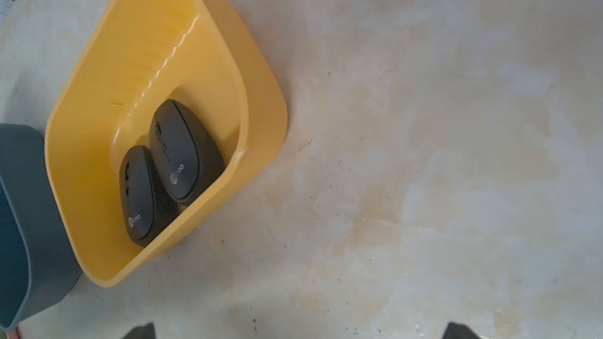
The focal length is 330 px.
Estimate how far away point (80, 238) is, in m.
0.301
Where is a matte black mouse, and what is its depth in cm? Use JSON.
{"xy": [186, 154], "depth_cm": 26.0}
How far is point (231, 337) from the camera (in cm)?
29.0
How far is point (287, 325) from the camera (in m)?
0.258
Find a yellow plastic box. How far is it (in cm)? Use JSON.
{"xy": [170, 46], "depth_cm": 29.6}
